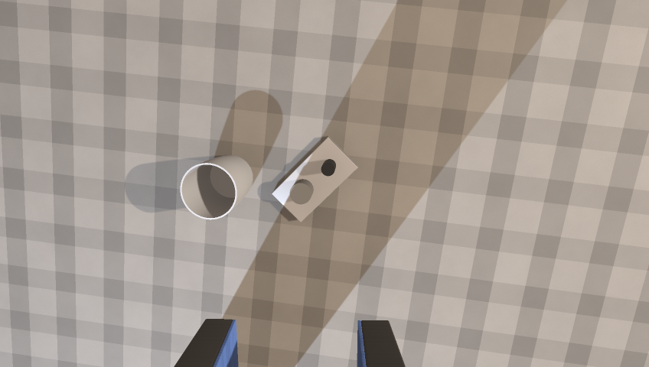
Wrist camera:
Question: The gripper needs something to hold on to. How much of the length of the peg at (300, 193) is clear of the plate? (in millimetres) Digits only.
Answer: 16

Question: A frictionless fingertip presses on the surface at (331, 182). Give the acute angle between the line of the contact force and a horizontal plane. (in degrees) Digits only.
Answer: 90

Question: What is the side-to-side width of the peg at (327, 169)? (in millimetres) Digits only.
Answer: 11

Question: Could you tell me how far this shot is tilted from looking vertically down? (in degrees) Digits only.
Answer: 13

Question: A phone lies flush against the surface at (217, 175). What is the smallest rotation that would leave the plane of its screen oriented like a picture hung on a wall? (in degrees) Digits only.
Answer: 90

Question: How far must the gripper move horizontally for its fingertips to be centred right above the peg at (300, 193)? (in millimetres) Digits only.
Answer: 31

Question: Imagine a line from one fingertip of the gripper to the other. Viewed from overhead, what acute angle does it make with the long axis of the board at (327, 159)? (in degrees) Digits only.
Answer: 45

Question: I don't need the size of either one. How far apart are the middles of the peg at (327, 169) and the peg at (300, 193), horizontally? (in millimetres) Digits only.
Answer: 30

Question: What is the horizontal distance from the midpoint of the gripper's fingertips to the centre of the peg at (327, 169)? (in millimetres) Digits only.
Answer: 15

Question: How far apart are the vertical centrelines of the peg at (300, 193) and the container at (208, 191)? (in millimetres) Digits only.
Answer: 65

